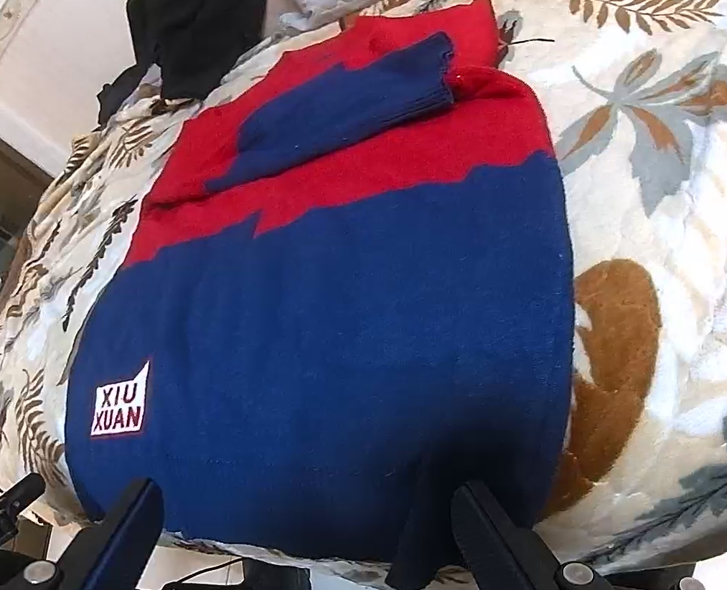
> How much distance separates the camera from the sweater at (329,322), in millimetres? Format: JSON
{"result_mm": 223}
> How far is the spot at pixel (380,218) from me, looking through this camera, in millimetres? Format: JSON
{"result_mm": 247}
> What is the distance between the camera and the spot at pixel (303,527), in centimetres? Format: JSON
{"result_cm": 19.3}
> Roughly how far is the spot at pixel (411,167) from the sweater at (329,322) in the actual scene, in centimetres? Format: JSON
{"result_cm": 11.3}
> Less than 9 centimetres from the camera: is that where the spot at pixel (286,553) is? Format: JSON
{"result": false}
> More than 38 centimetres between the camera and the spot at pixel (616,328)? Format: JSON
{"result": false}
